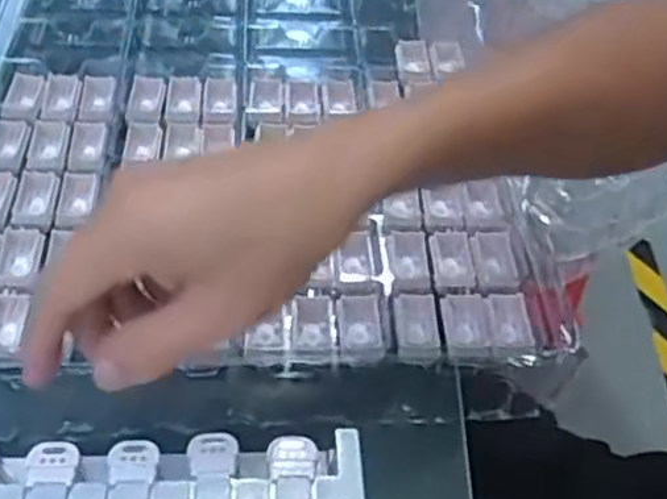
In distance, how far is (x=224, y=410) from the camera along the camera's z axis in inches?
14.94

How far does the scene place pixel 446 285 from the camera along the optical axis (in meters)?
0.43

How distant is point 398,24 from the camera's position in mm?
577

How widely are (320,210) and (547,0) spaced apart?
778mm

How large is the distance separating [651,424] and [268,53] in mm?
991

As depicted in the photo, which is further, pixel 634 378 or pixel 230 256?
pixel 634 378

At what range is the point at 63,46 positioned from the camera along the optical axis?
0.53 metres

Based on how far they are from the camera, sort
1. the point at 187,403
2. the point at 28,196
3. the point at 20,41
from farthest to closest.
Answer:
the point at 20,41 → the point at 28,196 → the point at 187,403

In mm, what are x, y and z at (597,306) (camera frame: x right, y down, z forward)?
(438, 92, 1302)

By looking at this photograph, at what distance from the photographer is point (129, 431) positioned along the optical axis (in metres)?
0.37

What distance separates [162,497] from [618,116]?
265 millimetres

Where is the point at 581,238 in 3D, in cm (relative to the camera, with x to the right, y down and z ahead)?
(23.0, -1.1, 72.0)

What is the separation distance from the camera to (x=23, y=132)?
467 mm

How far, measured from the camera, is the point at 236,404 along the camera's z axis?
0.38 metres

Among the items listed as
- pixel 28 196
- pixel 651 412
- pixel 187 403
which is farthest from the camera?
pixel 651 412

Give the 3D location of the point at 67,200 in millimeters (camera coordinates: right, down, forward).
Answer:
(-156, -29, 439)

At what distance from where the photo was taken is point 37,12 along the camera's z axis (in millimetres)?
554

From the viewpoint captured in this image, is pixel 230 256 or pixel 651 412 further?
pixel 651 412

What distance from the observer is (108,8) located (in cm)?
55.9

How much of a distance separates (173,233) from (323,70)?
270mm

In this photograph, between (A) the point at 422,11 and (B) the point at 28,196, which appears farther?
(A) the point at 422,11

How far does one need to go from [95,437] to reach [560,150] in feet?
0.86

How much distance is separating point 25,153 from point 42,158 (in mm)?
10
